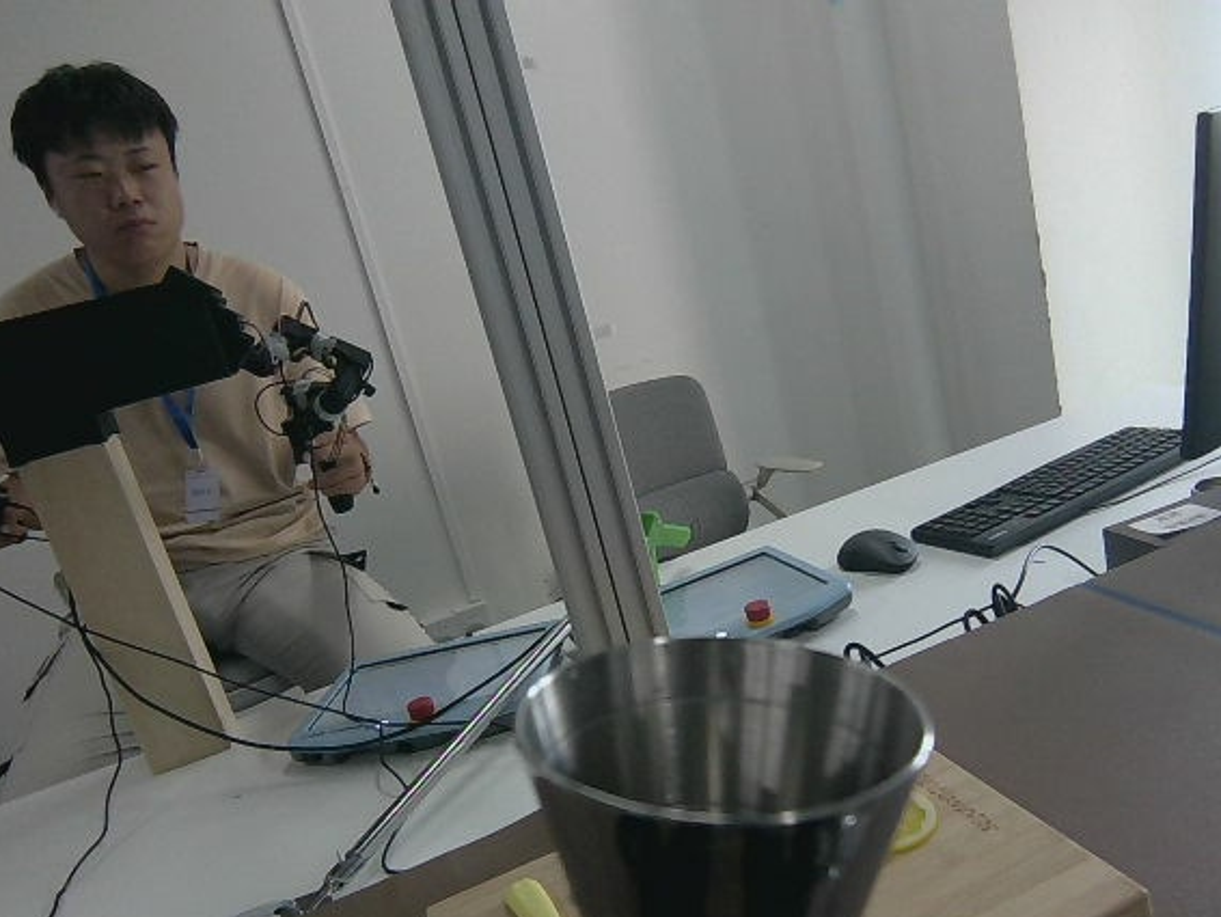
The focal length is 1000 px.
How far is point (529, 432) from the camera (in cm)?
63.7
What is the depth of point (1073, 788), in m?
0.595
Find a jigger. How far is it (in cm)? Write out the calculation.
Pixel: (687, 818)
Endpoints: (555, 837), (889, 837)
Size in pixels = 889 - 555 = 334 px
Physical size ≈ 7.0 cm
Depth = focal length · physical size / size in pixels = 1000 · 7.0 / 334 = 21.0 cm
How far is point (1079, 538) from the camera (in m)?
1.190
